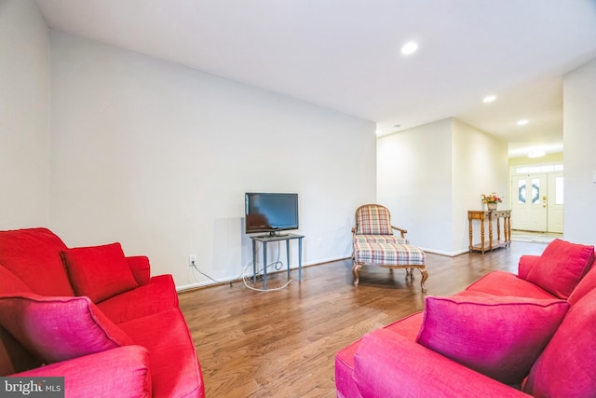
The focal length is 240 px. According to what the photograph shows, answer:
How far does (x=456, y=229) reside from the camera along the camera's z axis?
436 cm

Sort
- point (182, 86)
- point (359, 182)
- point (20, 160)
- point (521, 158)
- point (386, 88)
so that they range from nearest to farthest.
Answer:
point (20, 160) → point (182, 86) → point (386, 88) → point (359, 182) → point (521, 158)

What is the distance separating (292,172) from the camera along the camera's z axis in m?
3.45

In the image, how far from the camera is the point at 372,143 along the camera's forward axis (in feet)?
14.6

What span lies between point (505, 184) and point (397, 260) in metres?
4.98

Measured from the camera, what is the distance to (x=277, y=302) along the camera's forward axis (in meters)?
2.38

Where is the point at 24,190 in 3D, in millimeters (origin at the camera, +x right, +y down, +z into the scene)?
(-1957, -60, 1703)

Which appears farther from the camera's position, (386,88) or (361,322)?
(386,88)

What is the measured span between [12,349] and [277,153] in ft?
9.38

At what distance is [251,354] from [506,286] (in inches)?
70.8

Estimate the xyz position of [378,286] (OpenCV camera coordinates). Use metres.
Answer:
(0.95, 1.03, 2.81)

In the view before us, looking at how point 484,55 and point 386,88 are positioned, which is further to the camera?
point 386,88

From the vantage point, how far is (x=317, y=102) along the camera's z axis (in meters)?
3.63

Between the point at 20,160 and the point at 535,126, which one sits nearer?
the point at 20,160

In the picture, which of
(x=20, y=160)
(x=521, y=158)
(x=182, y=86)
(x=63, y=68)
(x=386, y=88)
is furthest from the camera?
(x=521, y=158)

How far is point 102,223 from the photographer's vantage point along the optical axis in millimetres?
2252

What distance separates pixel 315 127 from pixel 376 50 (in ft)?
4.79

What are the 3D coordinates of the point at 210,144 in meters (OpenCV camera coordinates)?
(-1.03, -0.64, 2.80)

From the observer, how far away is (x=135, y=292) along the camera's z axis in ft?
5.24

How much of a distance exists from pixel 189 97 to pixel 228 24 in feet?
3.19

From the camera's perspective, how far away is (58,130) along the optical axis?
210 centimetres

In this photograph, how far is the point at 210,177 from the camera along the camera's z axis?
9.21ft

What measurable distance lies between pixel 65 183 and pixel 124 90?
102 cm
